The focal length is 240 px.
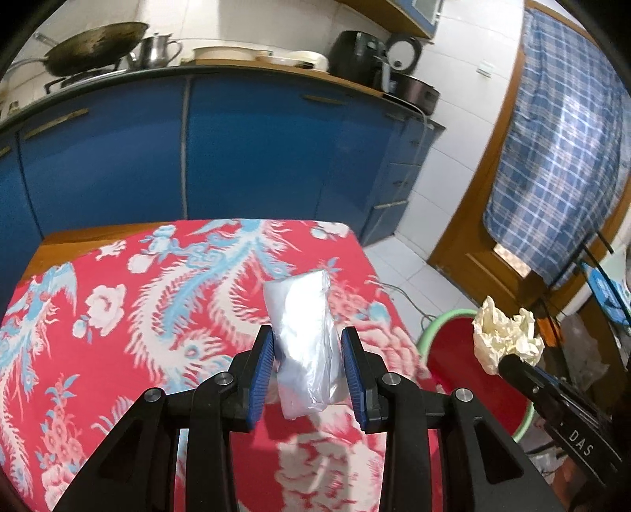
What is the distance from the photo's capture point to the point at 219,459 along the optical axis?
4.4 centimetres

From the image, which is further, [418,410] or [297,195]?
[297,195]

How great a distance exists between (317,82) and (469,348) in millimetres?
716

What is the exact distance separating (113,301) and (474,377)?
62.4 cm

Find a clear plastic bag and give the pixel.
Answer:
[301,338]

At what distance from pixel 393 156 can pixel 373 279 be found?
86.4 centimetres

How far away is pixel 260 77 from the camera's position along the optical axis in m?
0.414

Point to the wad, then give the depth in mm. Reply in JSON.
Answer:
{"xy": [507, 338], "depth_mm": 126}

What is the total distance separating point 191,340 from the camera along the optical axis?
0.686ft

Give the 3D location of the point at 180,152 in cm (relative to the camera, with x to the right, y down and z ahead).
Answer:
(-28.2, -25.5, 43.1)

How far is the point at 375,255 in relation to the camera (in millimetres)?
1340

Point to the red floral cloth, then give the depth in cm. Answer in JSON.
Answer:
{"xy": [118, 335], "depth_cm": 18.6}

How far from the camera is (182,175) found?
47.2cm

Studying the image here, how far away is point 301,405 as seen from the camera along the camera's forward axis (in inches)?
4.02

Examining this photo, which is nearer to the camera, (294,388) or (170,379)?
(294,388)

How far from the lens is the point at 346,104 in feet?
2.014

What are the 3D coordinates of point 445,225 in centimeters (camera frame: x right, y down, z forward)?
(78.9, -25.6, 125.0)

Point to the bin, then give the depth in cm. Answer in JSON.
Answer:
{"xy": [445, 319], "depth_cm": 31.7}

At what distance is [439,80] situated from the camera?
35.34 inches

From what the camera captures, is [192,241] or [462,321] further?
[462,321]

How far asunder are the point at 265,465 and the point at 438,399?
15.3 cm
